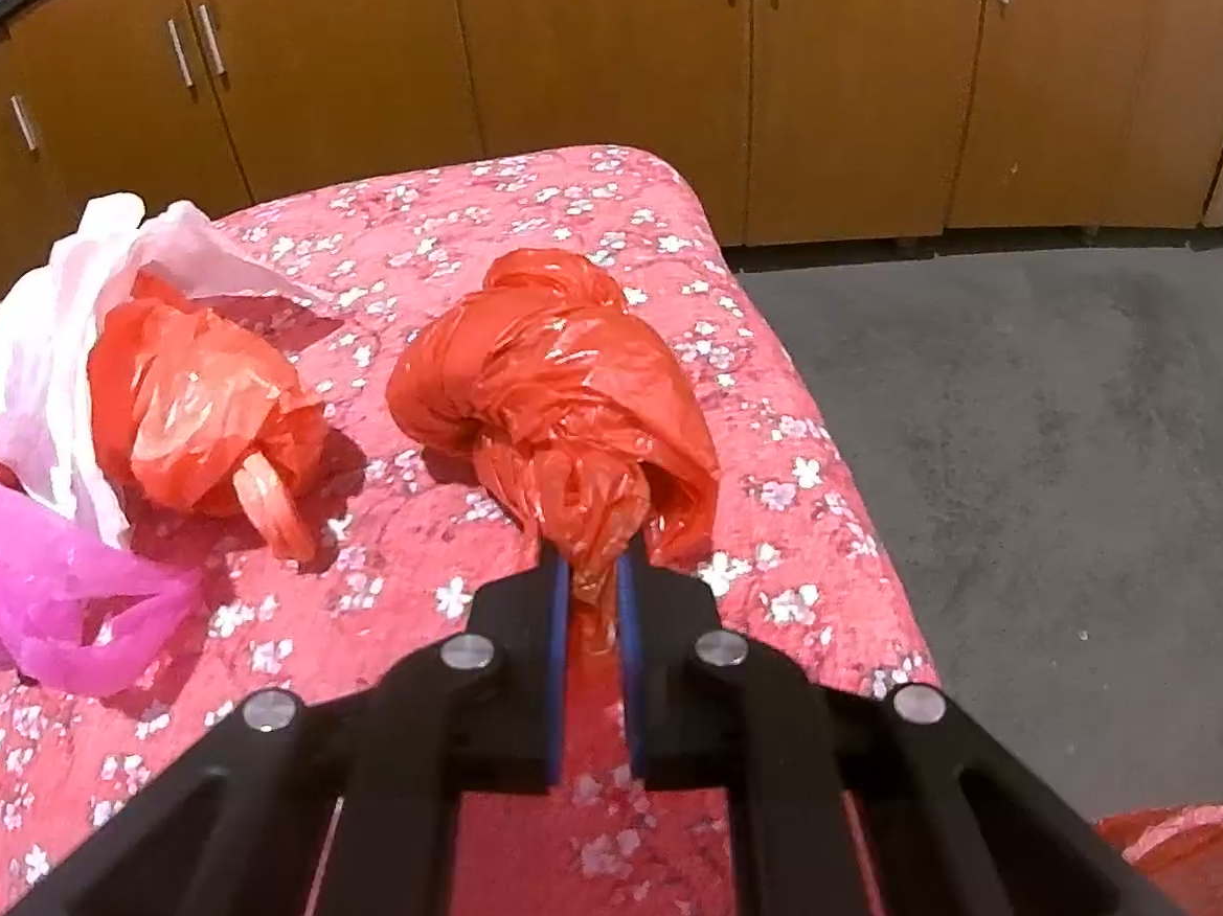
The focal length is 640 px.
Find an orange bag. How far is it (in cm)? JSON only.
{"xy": [199, 410], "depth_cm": 13.6}
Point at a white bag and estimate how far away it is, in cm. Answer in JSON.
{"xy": [42, 368], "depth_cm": 12.7}
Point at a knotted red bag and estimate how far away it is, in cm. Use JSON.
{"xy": [565, 379], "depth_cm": 12.8}
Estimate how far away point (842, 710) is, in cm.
7.1
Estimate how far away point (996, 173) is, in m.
0.933
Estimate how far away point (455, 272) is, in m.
0.258
